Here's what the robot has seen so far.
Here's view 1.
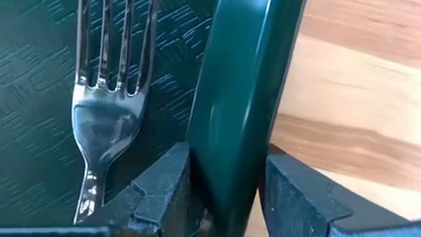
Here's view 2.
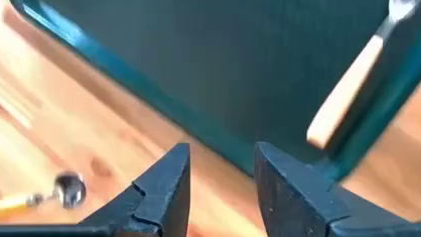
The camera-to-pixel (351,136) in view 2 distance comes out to 12.8 in.
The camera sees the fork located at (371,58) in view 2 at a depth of 12.2 in.
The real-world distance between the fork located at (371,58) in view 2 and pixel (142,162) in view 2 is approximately 10.2 in.
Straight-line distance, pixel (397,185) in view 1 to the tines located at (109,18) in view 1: 4.8 in.
